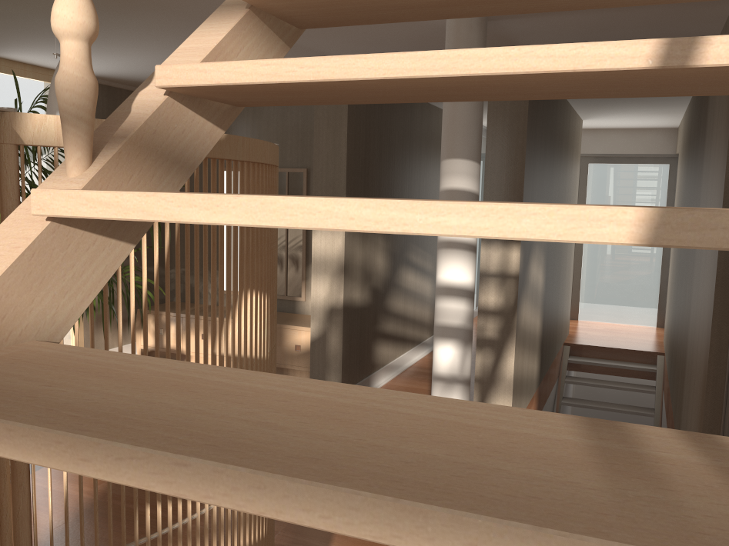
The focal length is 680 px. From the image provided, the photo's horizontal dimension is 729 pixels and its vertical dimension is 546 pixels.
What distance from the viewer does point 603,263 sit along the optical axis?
8.53 meters

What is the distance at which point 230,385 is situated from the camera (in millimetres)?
613

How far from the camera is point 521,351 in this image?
15.1ft

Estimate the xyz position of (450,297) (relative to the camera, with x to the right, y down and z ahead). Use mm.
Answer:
(433, 126, 3419)

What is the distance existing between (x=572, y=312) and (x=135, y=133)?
27.5ft

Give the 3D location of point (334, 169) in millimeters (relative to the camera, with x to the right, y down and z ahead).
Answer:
(-205, -708, 4680)

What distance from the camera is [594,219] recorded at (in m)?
0.53

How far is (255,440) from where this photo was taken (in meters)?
0.48

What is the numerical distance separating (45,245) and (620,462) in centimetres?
65

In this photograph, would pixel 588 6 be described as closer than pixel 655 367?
Yes

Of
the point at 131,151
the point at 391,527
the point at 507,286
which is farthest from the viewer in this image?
the point at 507,286

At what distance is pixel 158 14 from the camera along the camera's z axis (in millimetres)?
3467

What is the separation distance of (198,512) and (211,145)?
30.6 inches

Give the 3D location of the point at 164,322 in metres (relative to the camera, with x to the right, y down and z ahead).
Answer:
(-1.75, 0.43, 5.98)

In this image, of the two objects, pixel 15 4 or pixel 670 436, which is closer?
pixel 670 436

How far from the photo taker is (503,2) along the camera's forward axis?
1.08m

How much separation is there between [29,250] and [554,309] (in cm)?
590

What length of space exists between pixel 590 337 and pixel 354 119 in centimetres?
427

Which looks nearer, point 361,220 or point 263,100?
point 361,220

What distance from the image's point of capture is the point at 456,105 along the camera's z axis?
10.9ft

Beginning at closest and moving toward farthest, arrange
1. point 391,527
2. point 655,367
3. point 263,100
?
point 391,527, point 263,100, point 655,367

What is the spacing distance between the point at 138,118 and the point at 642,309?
8391 mm

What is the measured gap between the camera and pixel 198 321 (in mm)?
1355
